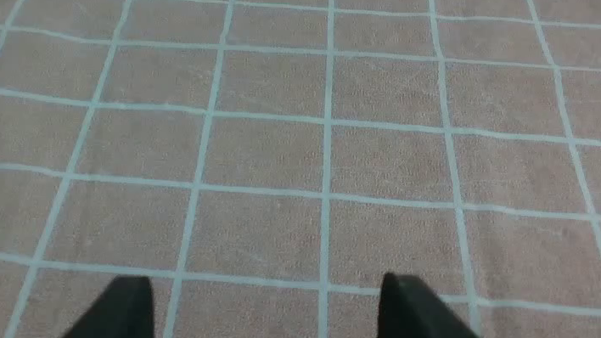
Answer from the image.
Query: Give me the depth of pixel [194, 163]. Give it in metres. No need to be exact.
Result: about 0.28 metres
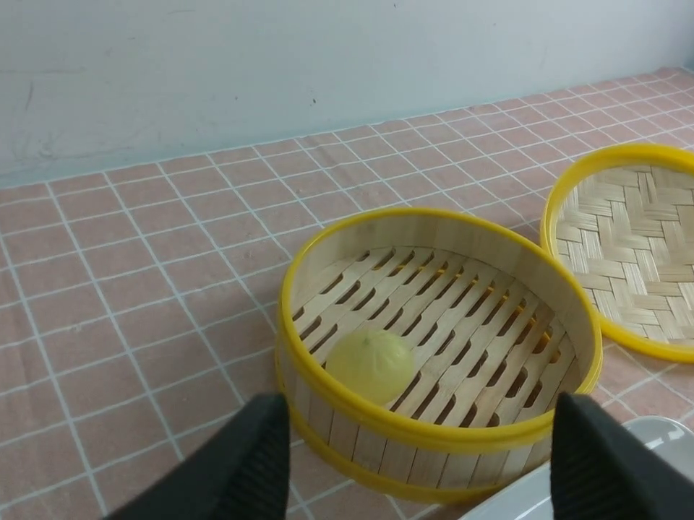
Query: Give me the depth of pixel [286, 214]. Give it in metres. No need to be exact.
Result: about 0.57 metres
